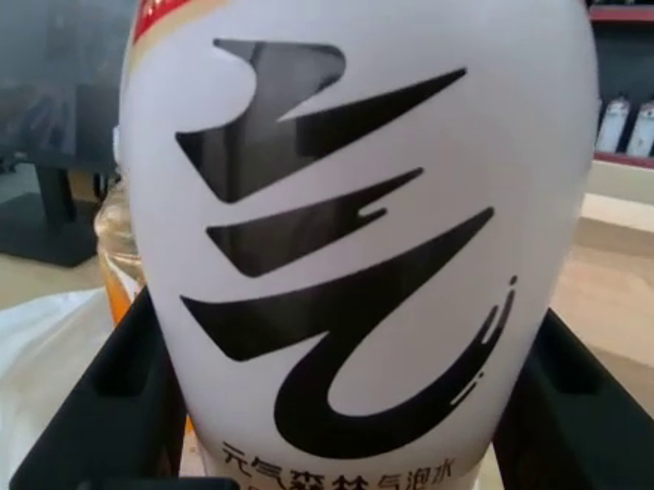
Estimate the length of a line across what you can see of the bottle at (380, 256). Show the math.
Actual span ≈ 6.1 cm
Opposite edges: (143, 256), (563, 256)
Span in pixels = 563 - 143 = 420 px
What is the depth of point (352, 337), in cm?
6.5
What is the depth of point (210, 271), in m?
0.07
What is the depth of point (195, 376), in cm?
7.8
